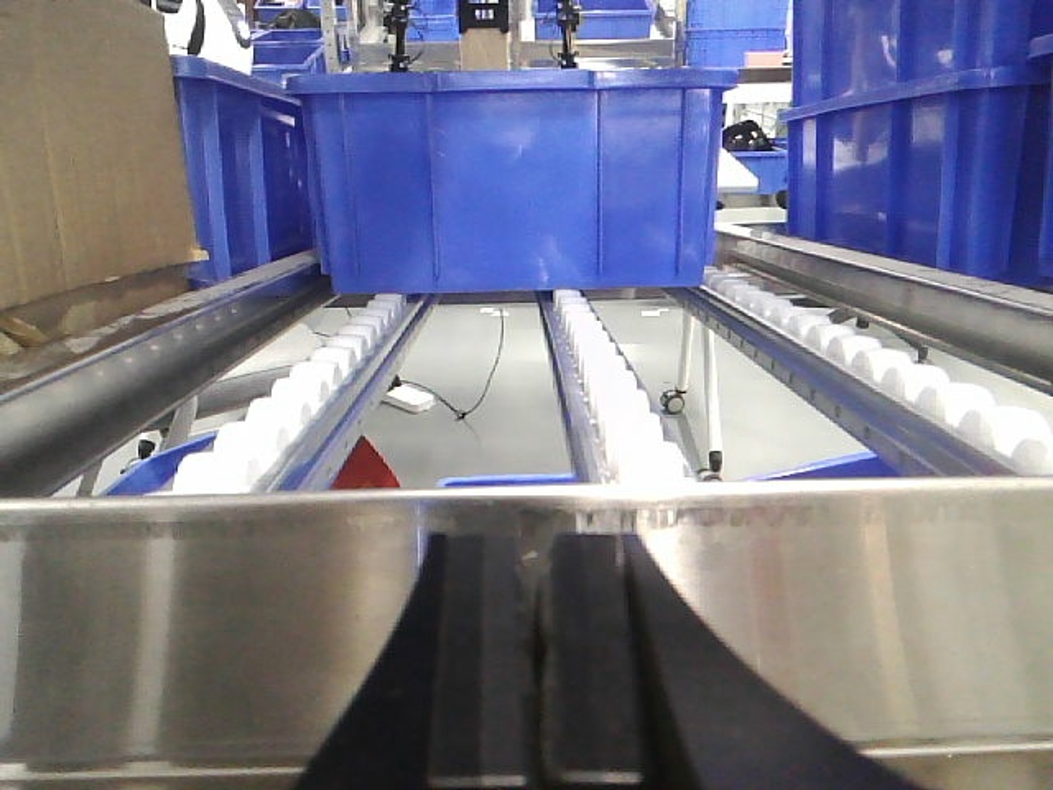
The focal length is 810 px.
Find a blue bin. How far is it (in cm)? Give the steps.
Position in the image: (519, 183)
Endpoints: (310, 185), (715, 177)
Size in pixels = √((715 − 310)² + (185 − 177)²) = 405 px
True size ≈ 34.6 cm
Distance = focal length × true size / size in pixels = 810 × 34.6 / 405 = 69.2 cm
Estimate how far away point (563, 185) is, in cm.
68.0
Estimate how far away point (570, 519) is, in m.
0.207
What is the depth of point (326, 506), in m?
0.199
